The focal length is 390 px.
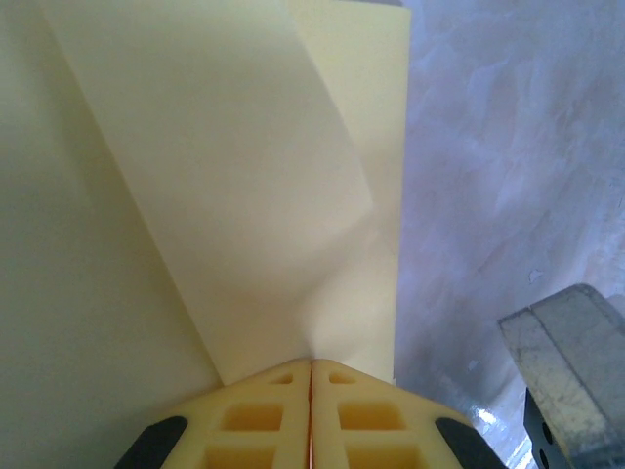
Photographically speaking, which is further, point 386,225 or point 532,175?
point 532,175

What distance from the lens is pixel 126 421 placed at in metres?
0.068

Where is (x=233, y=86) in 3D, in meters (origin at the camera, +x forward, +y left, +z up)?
(0.064, 0.012, 0.025)

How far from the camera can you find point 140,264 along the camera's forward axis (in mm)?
62

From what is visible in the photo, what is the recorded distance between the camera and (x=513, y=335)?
0.296 feet

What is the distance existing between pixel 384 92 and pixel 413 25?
0.056ft

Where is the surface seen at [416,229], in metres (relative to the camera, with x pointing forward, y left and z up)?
(0.107, -0.031, 0.002)

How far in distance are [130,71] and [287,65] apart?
1.09 inches

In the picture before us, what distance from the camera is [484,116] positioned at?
0.115 m

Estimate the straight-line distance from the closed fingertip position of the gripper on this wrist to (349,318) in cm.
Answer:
1.8

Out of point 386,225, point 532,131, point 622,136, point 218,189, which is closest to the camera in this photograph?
point 218,189

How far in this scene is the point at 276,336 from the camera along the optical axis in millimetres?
85

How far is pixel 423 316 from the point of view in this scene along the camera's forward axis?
122mm

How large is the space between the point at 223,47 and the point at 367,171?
0.042m

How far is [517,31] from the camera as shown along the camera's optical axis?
114 mm

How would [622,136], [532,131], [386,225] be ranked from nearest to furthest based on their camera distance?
[386,225] → [532,131] → [622,136]

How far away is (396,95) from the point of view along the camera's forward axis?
89mm

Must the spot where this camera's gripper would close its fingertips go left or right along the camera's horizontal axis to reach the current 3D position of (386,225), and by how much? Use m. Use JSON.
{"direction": "right", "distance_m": 0.020}

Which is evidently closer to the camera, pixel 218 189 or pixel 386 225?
pixel 218 189

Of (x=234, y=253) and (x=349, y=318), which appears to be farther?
(x=349, y=318)

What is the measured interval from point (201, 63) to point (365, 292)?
0.217 feet

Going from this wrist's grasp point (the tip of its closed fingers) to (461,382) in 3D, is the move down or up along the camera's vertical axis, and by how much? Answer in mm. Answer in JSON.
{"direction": "down", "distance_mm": 24}

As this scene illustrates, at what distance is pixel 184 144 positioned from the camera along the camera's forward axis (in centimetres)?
6.2

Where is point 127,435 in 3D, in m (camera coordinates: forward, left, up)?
(0.069, 0.032, -0.036)

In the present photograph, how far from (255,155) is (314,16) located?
2.8 centimetres

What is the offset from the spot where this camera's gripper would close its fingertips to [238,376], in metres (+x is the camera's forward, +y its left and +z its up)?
(-0.013, 0.015, 0.005)

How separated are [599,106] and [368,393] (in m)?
0.178
